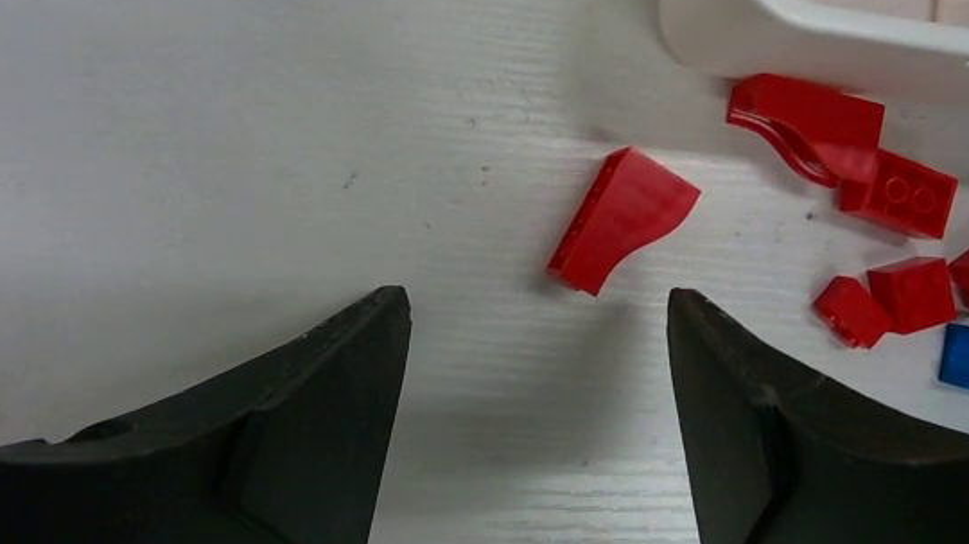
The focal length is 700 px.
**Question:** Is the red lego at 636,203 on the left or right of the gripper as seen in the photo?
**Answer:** Right.

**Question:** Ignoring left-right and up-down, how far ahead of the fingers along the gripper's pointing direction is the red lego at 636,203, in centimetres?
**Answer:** 1.6 cm.

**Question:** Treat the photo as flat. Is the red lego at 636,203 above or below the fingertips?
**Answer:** Above.

